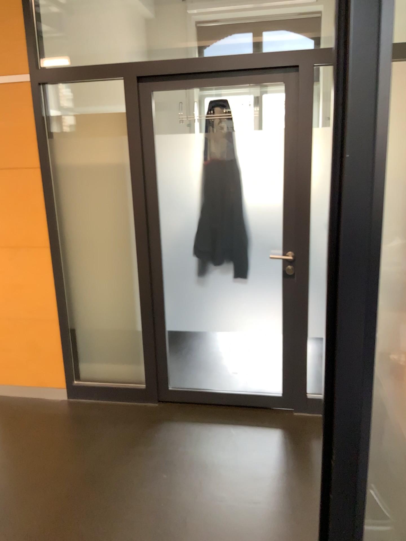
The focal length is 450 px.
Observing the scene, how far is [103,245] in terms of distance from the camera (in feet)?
9.77

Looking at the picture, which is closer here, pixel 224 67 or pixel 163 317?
pixel 224 67

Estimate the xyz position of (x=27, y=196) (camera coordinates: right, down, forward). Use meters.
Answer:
(-1.10, -0.43, 2.86)

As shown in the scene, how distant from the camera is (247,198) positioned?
8.80 feet

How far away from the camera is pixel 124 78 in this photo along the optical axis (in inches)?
103

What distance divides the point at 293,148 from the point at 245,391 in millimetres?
1636

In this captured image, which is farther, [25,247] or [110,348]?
[110,348]

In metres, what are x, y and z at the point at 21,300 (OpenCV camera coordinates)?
(-1.22, 0.24, 3.06)

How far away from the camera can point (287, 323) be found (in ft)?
9.16

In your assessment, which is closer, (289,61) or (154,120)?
(289,61)

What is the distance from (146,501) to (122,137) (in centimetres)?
202

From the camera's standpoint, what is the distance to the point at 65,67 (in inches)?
107

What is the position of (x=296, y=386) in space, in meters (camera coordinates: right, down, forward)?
(0.60, 0.78, 2.90)

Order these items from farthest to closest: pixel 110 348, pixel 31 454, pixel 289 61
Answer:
pixel 110 348, pixel 31 454, pixel 289 61

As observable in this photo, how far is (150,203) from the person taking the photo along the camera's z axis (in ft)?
9.00

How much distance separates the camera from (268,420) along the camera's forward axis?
2812mm

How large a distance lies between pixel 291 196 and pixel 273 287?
0.56m

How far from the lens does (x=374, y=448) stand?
882mm

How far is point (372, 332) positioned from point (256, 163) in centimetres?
198

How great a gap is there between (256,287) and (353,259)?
202 cm

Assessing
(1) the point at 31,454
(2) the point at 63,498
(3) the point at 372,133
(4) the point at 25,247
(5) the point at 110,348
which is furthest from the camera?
(5) the point at 110,348

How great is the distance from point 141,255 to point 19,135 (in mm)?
1051

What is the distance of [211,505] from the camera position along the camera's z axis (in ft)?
7.02
